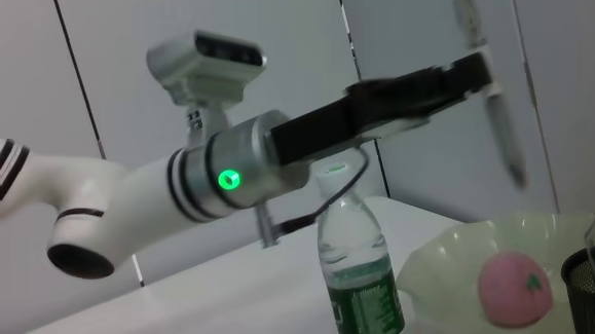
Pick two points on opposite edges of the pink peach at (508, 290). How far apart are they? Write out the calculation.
Real size ≈ 6.2 cm
Edge pixels: (478, 290), (550, 290)
Size in pixels = 550 - 478 = 72 px
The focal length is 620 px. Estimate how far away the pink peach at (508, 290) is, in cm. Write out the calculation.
Distance from the camera = focal length · real size / size in pixels = 620 · 6.2 / 72 = 53.4 cm
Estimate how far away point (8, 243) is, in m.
0.806
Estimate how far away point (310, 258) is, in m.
0.811
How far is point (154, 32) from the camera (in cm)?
86.9
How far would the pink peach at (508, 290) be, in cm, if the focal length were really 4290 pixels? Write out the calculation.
Distance from the camera = focal length · real size / size in pixels = 4290 · 6.2 / 72 = 369.4 cm
